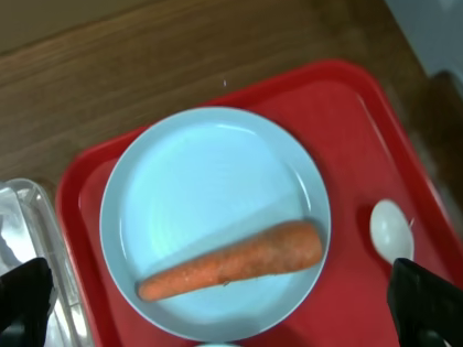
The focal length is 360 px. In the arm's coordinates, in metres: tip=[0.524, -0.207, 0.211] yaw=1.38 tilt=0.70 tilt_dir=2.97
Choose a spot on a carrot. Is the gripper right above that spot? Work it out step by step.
Carrot: pixel (280, 251)
Where the gripper would land: (224, 252)
Gap right in the image ≈ 0.042 m
Gap up in the image ≈ 0.001 m
Image right, in the arm's axes = (cos(yaw), sin(yaw)) = (cos(1.38), sin(1.38)) = (0.190, 0.982)
Image up, in the arm's axes = (-sin(yaw), cos(yaw)) = (-0.982, 0.190)
Move = gap right × image right + gap up × image up = 0.042 × (0.190, 0.982) + 0.001 × (-0.982, 0.190) = (0.007, 0.041) m
Goal = tip + move = (0.524, -0.207) + (0.007, 0.041) = (0.531, -0.166) m
Distance to move = √(0.007² + 0.041²) = 0.042 m
Lined up (within 0.02 m)? 0.042 ≥ 0.02, so no
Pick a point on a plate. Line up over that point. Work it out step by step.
Plate: pixel (216, 175)
Where the gripper would land: (224, 252)
Gap right in the image ≈ -0.008 m
Gap up in the image ≈ 0.064 m
Image right, in the arm's axes = (cos(yaw), sin(yaw)) = (cos(1.38), sin(1.38)) = (0.190, 0.982)
Image up, in the arm's axes = (-sin(yaw), cos(yaw)) = (-0.982, 0.190)
Move = gap right × image right + gap up × image up = -0.008 × (0.190, 0.982) + 0.064 × (-0.982, 0.190) = (-0.064, 0.004) m
Goal = tip + move = (0.524, -0.207) + (-0.064, 0.004) = (0.460, -0.203) m
Distance to move = √((-0.064)² + 0.004²) = 0.064 m
Already lined up (within 0.02 m)? 0.064 ≥ 0.02, so no
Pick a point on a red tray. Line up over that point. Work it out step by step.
Red tray: pixel (324, 99)
Where the gripper would land: (224, 252)
Gap right in the image ≈ 0.090 m
Gap up in the image ≈ 0.135 m
Image right, in the arm's axes = (cos(yaw), sin(yaw)) = (cos(1.38), sin(1.38)) = (0.190, 0.982)
Image up, in the arm's axes = (-sin(yaw), cos(yaw)) = (-0.982, 0.190)
Move = gap right × image right + gap up × image up = 0.090 × (0.190, 0.982) + 0.135 × (-0.982, 0.190) = (-0.115, 0.114) m
Goal = tip + move = (0.524, -0.207) + (-0.115, 0.114) = (0.409, -0.093) m
Distance to move = √((-0.115)² + 0.114²) = 0.162 m
Already lined up (within 0.02 m)? 0.162 ≥ 0.02, so no
